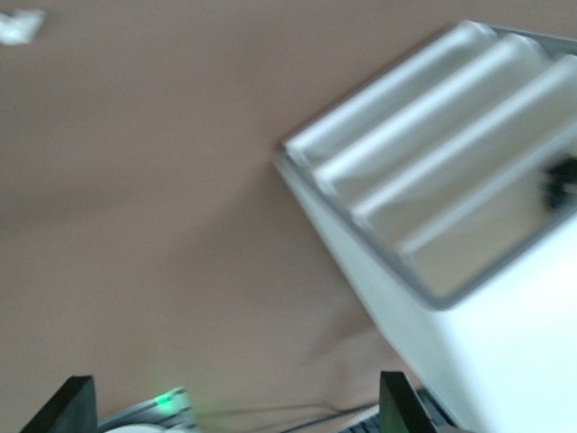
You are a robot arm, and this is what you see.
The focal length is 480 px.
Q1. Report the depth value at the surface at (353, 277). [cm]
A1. 59.1

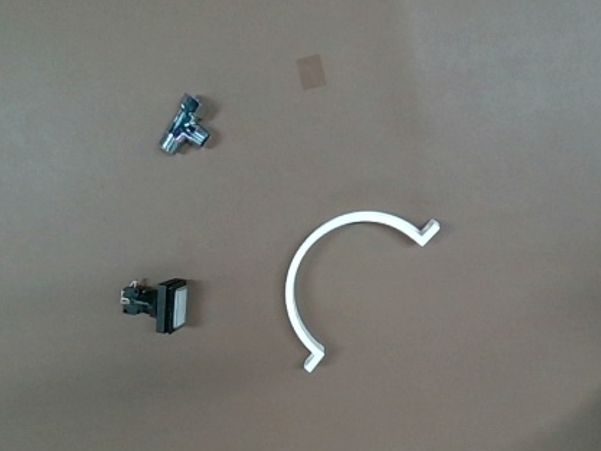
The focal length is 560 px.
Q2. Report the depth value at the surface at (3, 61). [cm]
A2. 56.7

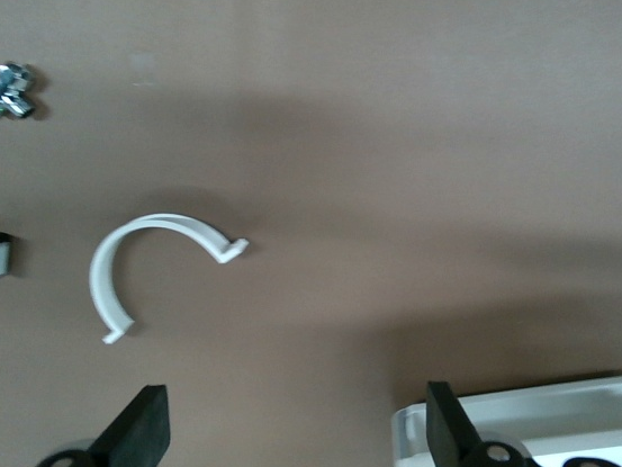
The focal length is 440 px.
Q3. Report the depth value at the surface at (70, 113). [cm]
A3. 43.1

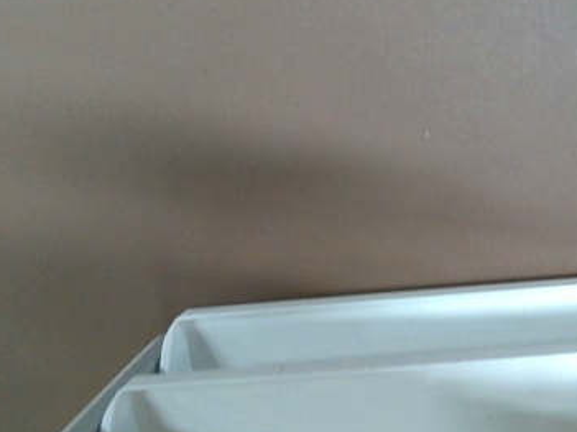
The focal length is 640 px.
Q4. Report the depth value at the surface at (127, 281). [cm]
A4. 35.8

